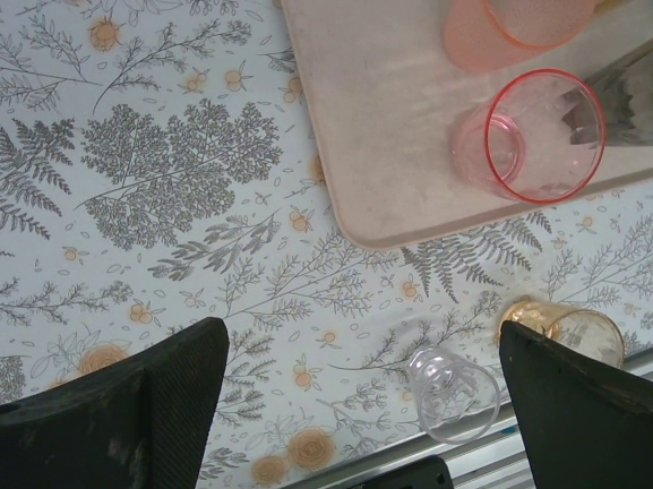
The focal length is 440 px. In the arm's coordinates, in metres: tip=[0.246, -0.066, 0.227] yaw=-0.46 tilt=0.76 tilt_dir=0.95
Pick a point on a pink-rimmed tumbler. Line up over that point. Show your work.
Pink-rimmed tumbler: pixel (489, 34)
Spot straight below the gripper: (324, 263)
Gap right in the picture ~ 0.097 m
Gap up in the picture ~ 0.149 m
Picture right, in the arm's axes = (cos(yaw), sin(yaw)) = (cos(-0.46), sin(-0.46)) = (0.896, -0.444)
Picture up, in the arm's axes = (-sin(yaw), cos(yaw)) = (0.444, 0.896)
Move = gap right * picture right + gap up * picture up = 0.097 * (0.896, -0.444) + 0.149 * (0.444, 0.896) = (0.153, 0.090) m
Goal = tip + move = (0.246, -0.066) + (0.153, 0.090) = (0.399, 0.024) m
Distance to move = sqrt(0.153**2 + 0.090**2) = 0.178 m
Lined up before moving (within 0.02 m)? 0.178 >= 0.02, so no
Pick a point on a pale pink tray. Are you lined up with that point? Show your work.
Pale pink tray: pixel (386, 93)
Spot straight below the gripper: (324, 263)
Gap right in the picture ~ 0.050 m
Gap up in the picture ~ 0.135 m
Picture right, in the arm's axes = (cos(yaw), sin(yaw)) = (cos(-0.46), sin(-0.46)) = (0.896, -0.444)
Picture up, in the arm's axes = (-sin(yaw), cos(yaw)) = (0.444, 0.896)
Move = gap right * picture right + gap up * picture up = 0.050 * (0.896, -0.444) + 0.135 * (0.444, 0.896) = (0.105, 0.099) m
Goal = tip + move = (0.246, -0.066) + (0.105, 0.099) = (0.351, 0.033) m
Distance to move = sqrt(0.105**2 + 0.099**2) = 0.144 m
Lined up (within 0.02 m)? 0.144 >= 0.02, so no
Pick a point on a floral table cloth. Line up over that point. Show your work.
Floral table cloth: pixel (164, 203)
Spot straight below the gripper: (324, 263)
Gap right in the picture ~ -0.122 m
Gap up in the picture ~ 0.049 m
Picture right, in the arm's axes = (cos(yaw), sin(yaw)) = (cos(-0.46), sin(-0.46)) = (0.896, -0.444)
Picture up, in the arm's axes = (-sin(yaw), cos(yaw)) = (0.444, 0.896)
Move = gap right * picture right + gap up * picture up = -0.122 * (0.896, -0.444) + 0.049 * (0.444, 0.896) = (-0.088, 0.098) m
Goal = tip + move = (0.246, -0.066) + (-0.088, 0.098) = (0.158, 0.032) m
Distance to move = sqrt((-0.088)**2 + 0.098**2) = 0.132 m
Lined up before moving (within 0.02 m)? 0.132 >= 0.02, so no
